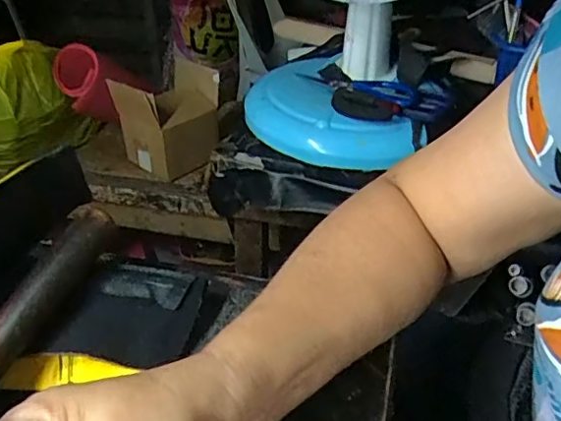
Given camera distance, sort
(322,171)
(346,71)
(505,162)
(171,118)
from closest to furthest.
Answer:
(505,162)
(322,171)
(346,71)
(171,118)

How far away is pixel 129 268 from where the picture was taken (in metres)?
0.366

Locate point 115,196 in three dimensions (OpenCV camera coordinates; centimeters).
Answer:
(-30.4, -2.6, 100.6)

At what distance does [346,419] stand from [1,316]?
0.204 m

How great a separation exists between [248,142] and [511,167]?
488 millimetres

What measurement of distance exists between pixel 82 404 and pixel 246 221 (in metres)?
0.558

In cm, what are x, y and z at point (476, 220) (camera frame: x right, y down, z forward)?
(11.6, 0.6, 32.6)

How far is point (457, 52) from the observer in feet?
2.636

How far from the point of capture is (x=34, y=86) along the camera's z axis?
977 millimetres

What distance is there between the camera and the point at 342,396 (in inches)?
12.53

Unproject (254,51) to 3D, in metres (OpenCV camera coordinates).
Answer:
(-0.082, -0.509, 1.762)

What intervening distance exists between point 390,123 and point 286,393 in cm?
47.6

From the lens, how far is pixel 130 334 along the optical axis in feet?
1.107

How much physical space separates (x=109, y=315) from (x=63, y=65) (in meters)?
0.768

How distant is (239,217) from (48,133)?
18.37 inches

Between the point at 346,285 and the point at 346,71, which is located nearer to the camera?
the point at 346,285

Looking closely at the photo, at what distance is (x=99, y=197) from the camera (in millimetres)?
1018

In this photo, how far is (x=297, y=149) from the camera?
69.7cm

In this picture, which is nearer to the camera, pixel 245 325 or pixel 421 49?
pixel 245 325

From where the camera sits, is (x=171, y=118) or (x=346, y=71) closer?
(x=346, y=71)

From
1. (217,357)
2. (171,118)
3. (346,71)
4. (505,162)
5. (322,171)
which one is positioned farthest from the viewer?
(171,118)

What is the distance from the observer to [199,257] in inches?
44.43

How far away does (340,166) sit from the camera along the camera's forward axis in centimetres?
68.7
